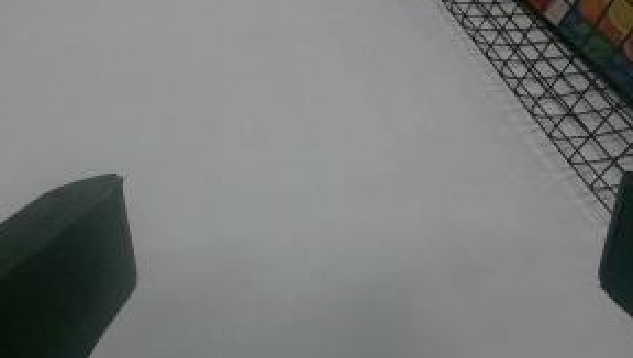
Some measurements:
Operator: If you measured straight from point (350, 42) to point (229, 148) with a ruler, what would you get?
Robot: 3.5 inches
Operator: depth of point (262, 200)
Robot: 6.4 inches
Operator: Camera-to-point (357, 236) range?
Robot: 6.2 inches
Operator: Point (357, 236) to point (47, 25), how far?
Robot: 6.7 inches
